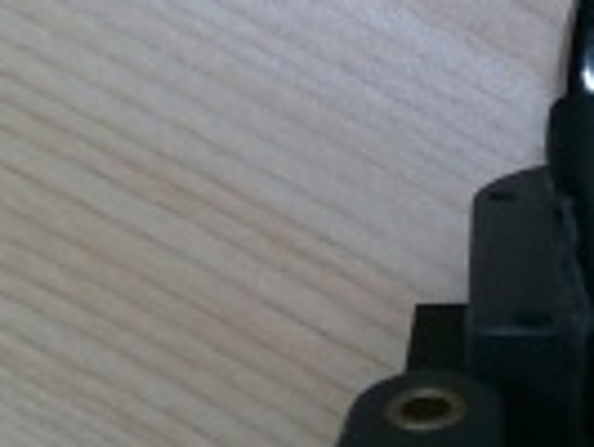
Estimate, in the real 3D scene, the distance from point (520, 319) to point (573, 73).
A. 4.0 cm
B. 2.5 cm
A
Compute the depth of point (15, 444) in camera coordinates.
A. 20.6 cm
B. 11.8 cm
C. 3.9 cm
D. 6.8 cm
B
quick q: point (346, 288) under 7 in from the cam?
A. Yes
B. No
A
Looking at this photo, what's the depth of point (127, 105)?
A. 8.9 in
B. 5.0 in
B
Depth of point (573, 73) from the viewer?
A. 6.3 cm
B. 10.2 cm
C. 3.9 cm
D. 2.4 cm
B
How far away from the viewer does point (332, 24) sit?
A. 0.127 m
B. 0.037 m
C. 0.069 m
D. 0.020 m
A
